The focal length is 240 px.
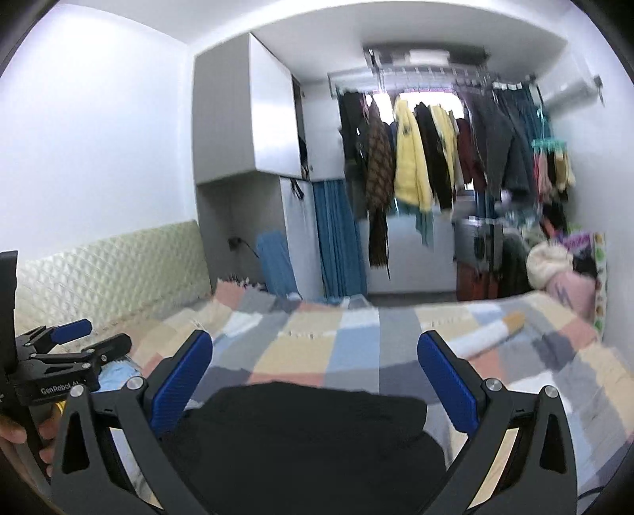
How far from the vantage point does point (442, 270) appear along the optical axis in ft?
7.565

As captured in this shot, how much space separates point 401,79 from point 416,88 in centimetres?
17.2

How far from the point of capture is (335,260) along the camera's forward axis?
95.53 inches

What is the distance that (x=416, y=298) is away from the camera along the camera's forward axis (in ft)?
7.894

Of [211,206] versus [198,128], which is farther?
[211,206]

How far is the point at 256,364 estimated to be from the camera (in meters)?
0.766

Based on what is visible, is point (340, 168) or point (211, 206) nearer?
point (211, 206)

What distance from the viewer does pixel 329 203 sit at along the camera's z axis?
7.610 ft

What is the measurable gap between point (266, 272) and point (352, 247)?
4.007 ft

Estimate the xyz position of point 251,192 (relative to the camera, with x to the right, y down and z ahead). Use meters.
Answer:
(-0.455, -0.500, 1.697)

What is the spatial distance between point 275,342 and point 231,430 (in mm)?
556

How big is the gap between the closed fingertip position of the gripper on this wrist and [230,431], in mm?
372

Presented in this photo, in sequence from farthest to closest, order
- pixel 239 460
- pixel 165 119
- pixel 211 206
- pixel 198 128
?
pixel 211 206 → pixel 198 128 → pixel 165 119 → pixel 239 460

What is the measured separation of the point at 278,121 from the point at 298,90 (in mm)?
867

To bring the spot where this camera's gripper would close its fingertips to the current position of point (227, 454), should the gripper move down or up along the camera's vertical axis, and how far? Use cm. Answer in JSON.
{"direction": "down", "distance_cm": 27.9}

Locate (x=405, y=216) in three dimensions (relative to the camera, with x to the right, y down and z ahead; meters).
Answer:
(0.905, -0.440, 2.281)

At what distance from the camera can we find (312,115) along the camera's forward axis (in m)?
2.101

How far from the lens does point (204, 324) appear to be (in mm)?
959

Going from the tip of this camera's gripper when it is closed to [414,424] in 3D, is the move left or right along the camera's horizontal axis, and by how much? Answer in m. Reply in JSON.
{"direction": "right", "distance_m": 0.208}

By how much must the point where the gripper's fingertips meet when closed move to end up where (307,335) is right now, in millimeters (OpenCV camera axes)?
(-26, 257, 802)

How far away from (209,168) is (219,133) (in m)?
0.226

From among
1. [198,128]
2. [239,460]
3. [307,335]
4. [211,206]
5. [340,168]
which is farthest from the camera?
[340,168]

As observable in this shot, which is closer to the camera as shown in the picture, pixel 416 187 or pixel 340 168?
pixel 416 187

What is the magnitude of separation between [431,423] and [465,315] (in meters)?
0.602

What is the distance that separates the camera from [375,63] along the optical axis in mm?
1498

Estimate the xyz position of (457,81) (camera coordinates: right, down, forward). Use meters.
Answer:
(1.222, -1.528, 1.371)

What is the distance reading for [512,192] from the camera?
1229 millimetres
